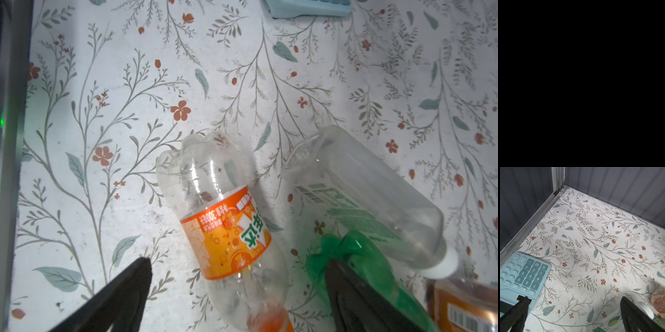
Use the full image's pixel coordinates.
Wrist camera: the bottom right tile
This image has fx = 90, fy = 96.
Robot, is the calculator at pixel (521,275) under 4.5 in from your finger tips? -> No.
